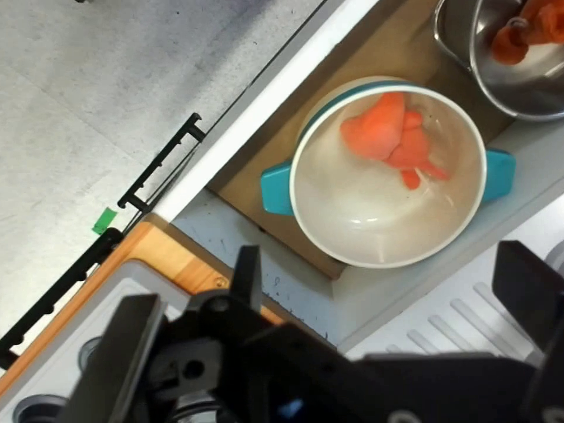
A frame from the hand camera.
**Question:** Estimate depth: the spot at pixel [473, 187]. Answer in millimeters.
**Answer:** The camera is 272 millimeters from the spot at pixel [473, 187].

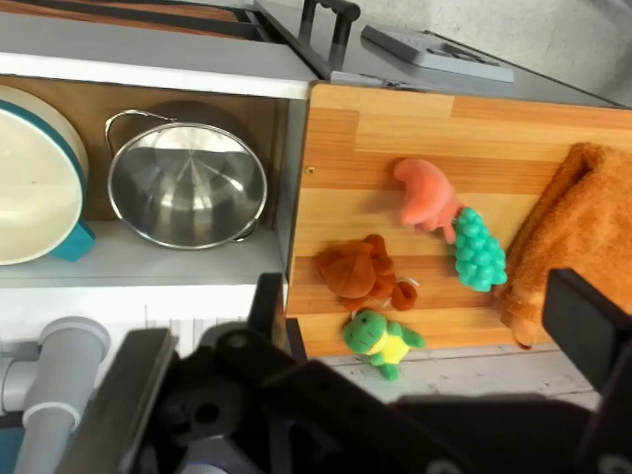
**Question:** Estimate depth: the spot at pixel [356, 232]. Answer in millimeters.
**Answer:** The camera is 380 millimeters from the spot at pixel [356, 232].

